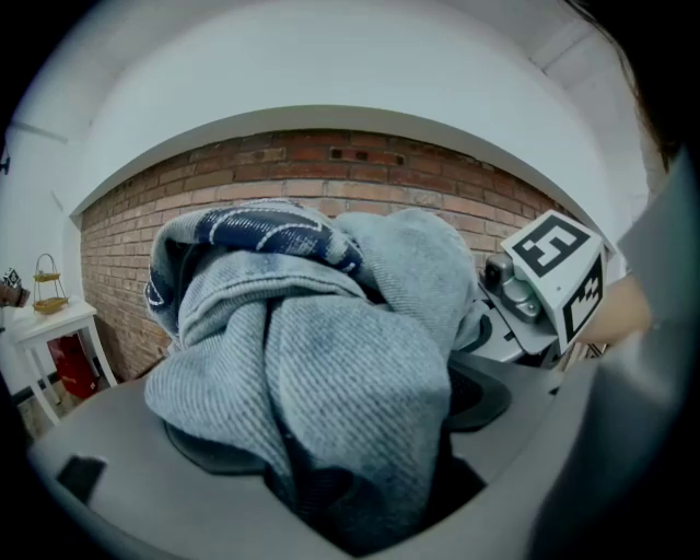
<question>What's the camera depth reading for the surface at x=341, y=127?</question>
<answer>around 36.2 centimeters</answer>
<question>Give me the range from the camera to the surface at x=273, y=189.</question>
<answer>around 43.2 centimeters</answer>
<question>what is distance between the surface at x=436, y=150 and the surface at x=341, y=127</question>
<answer>around 31.8 centimeters</answer>
<question>The surface at x=412, y=178 is how far from the camera?</question>
<answer>around 44.1 centimeters</answer>
<question>How do the surface at x=257, y=235 and the surface at x=445, y=162 compare, which is closer to the camera?</question>
<answer>the surface at x=257, y=235</answer>
